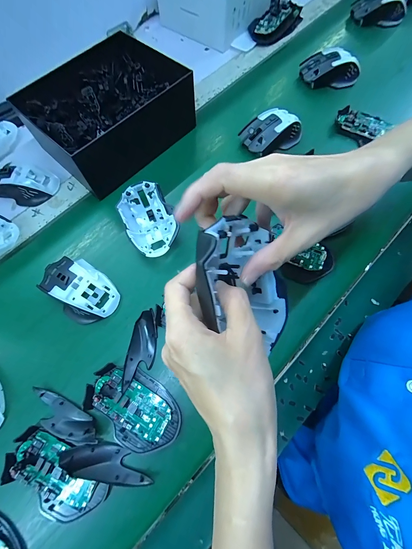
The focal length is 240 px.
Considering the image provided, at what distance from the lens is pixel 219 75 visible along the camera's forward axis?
19.62 inches

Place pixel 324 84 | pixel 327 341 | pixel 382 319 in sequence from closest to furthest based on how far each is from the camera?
pixel 382 319, pixel 327 341, pixel 324 84

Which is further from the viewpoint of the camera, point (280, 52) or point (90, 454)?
point (280, 52)

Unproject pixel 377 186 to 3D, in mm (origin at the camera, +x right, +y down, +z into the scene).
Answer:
(118, -60, 172)

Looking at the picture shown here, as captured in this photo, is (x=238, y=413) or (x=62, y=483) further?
(x=62, y=483)

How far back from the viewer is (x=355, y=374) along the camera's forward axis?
0.764ft

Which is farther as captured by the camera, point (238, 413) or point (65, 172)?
point (65, 172)

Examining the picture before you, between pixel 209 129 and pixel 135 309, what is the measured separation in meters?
0.362

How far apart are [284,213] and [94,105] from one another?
43.4cm

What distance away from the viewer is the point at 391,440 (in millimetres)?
174

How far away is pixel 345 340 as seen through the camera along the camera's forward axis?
1.004 ft

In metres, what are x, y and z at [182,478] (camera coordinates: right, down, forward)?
(-0.026, 0.229, 0.252)

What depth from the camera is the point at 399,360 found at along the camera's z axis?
207 millimetres

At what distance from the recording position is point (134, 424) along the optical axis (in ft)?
0.852

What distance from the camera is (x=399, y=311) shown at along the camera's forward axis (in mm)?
227

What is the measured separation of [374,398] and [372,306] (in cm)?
15.3

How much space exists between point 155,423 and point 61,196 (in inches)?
14.84

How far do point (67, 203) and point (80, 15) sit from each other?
0.566m

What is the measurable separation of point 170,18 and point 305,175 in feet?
2.126

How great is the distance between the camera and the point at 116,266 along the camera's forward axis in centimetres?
34.6

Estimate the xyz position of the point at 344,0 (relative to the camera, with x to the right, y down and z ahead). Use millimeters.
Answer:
(313, -622, 582)

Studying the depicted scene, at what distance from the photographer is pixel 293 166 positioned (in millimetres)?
157

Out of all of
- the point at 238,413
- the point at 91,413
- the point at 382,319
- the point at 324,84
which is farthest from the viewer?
the point at 324,84
